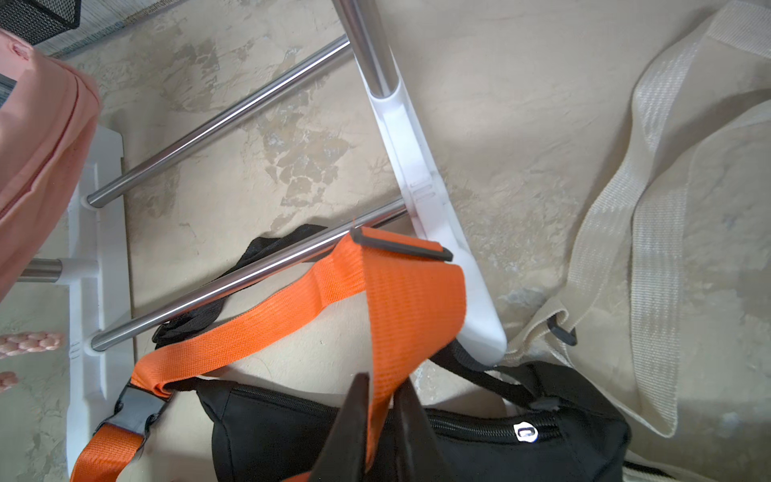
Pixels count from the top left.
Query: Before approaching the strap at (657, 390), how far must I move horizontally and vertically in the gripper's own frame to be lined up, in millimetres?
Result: right 176, down 71
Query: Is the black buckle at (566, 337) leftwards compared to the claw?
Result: No
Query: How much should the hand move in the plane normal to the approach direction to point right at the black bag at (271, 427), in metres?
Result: left 0.098, down 0.157
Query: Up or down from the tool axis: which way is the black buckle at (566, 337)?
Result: down
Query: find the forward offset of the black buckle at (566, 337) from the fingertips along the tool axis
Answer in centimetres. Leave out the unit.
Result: 6.5
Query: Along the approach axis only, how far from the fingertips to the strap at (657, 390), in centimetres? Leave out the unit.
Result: 5.3
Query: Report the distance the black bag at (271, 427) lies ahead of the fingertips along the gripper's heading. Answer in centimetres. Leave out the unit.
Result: 8.1
